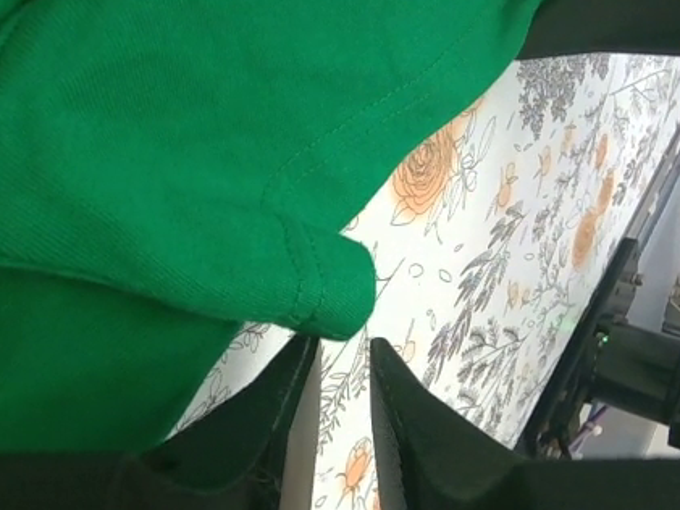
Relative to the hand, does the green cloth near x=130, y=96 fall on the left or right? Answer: left
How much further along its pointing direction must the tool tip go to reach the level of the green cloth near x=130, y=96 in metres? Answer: 0.009
